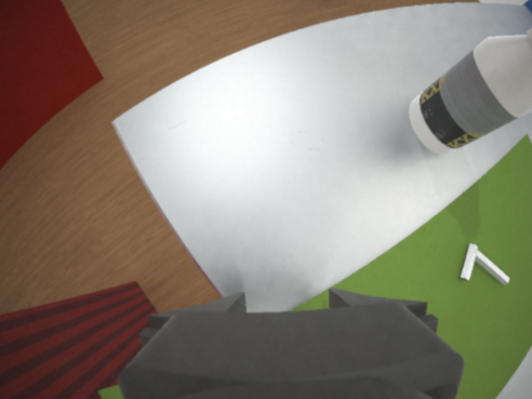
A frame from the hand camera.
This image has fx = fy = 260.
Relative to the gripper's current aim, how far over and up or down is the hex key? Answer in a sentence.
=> I'd say 16.2 centimetres right and 0.2 centimetres up.
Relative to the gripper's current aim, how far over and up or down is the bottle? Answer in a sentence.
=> I'd say 11.8 centimetres right and 12.0 centimetres up.
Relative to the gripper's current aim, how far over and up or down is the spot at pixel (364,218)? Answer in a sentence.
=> I'd say 5.0 centimetres right and 4.1 centimetres up.
